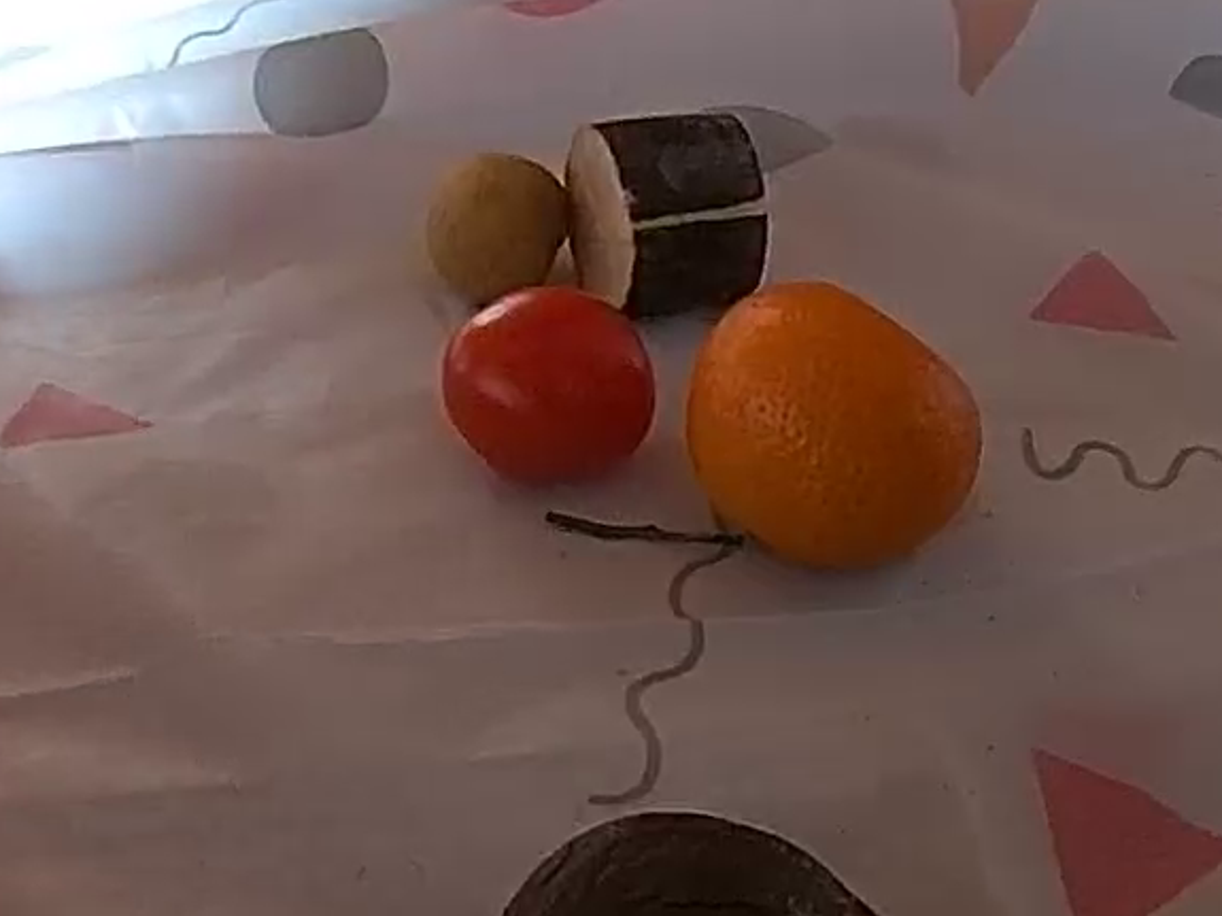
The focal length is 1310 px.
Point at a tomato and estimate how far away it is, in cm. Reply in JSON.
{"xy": [549, 389], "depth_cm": 17.9}
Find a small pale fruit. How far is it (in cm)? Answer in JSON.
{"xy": [500, 207], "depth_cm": 21.5}
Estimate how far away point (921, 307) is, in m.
0.23
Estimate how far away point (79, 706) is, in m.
0.15
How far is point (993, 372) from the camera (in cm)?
21.7
